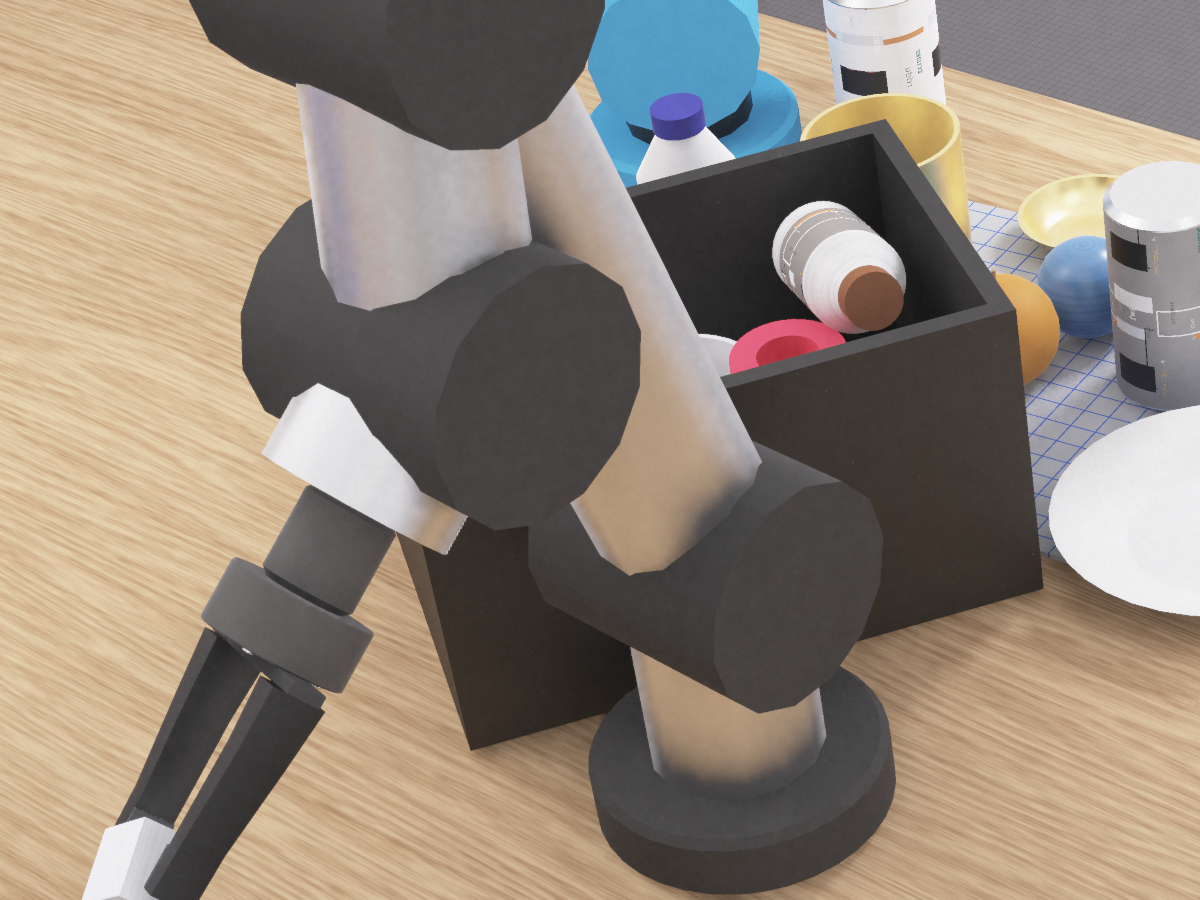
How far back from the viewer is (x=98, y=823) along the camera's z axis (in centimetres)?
162.8

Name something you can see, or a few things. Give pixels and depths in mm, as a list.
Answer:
- ball (1079, 286): 1792 mm

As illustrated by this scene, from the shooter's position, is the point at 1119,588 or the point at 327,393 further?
the point at 1119,588

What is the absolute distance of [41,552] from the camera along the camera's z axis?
5.983ft

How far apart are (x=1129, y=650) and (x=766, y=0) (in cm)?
209.5

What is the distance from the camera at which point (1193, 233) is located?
5.546ft

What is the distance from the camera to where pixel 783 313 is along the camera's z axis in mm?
1759

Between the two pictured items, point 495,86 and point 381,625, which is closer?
point 495,86

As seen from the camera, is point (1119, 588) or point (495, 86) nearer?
point (495, 86)

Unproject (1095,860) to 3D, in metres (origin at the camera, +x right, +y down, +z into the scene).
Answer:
(0.226, 0.187, 1.498)

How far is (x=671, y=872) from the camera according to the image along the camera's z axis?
1.51 metres

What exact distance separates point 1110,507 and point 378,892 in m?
0.43

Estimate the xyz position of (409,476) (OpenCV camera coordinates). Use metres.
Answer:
(-0.074, 0.010, 1.269)

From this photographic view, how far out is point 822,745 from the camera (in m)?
1.54

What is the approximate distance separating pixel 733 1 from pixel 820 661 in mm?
576

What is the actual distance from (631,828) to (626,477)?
20.9 centimetres

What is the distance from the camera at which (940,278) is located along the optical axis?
1.65m

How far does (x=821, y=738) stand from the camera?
60.45 inches
